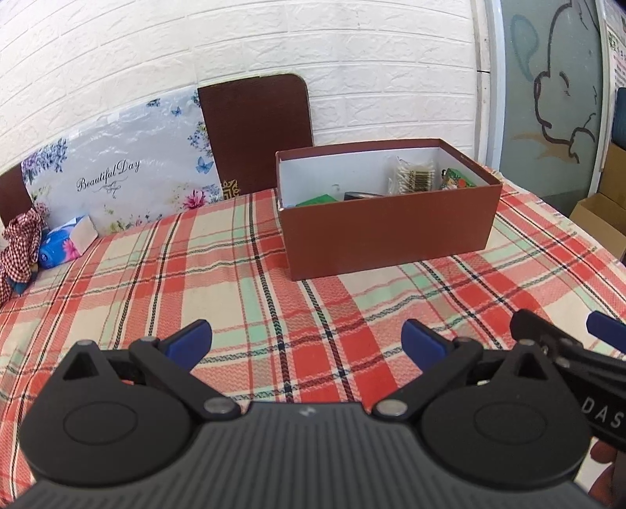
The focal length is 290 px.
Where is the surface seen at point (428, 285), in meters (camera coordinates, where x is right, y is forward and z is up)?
(0.144, 0.319, -0.038)

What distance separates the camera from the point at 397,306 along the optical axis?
0.299m

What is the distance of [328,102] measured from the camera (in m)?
0.558

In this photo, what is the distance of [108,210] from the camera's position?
21.00 inches

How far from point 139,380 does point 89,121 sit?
62.1 cm

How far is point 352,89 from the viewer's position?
21.72 inches

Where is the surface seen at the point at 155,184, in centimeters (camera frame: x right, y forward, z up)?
(-30.9, 53.7, 14.1)

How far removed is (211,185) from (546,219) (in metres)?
0.654

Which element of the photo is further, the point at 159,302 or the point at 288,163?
the point at 288,163

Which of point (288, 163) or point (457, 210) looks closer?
point (457, 210)

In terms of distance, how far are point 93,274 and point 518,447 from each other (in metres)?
0.568

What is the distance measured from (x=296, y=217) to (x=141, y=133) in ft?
1.347

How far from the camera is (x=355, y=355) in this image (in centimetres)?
25.9

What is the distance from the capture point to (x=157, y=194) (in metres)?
0.548

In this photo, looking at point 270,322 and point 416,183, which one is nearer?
point 270,322

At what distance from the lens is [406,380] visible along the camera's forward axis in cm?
22.3

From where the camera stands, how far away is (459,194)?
0.982 ft

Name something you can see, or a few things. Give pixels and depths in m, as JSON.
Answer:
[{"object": "plaid cloth", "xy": [242, 282], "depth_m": 0.368}]
